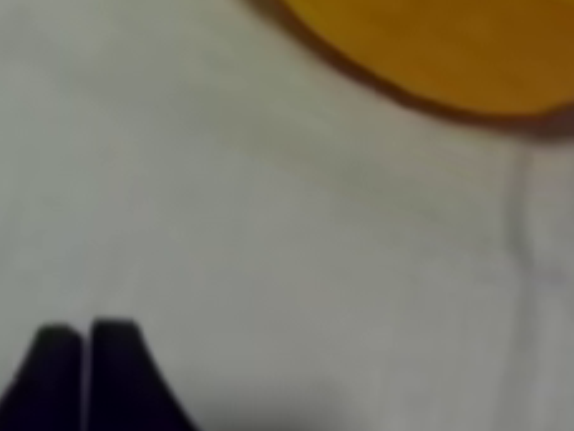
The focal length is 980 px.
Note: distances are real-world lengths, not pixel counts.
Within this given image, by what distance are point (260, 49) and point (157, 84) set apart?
3.8 cm

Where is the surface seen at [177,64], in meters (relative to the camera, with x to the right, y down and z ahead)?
(-0.035, -0.049, 0.312)

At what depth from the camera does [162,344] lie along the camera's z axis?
285 mm

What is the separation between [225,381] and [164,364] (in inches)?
0.75

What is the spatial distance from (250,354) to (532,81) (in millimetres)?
120

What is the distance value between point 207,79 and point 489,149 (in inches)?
4.02

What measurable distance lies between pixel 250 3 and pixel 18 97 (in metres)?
0.09

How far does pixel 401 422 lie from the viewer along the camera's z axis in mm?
301

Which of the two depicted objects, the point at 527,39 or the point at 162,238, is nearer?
the point at 527,39

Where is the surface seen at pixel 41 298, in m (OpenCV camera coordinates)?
(-0.071, 0.025, 0.278)

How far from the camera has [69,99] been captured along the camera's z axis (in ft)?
0.98

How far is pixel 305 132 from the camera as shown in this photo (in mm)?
319

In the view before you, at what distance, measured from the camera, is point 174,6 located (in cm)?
31.8

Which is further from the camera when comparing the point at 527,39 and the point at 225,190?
the point at 225,190

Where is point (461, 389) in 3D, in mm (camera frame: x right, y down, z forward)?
(57, 56, 310)

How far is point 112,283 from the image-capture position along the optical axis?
11.23 inches

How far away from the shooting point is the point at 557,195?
1.122 feet

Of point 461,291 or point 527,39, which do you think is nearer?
point 527,39

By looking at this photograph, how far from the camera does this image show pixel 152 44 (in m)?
0.31

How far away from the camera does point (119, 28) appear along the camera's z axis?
12.19 inches

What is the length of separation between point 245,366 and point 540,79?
12.5cm
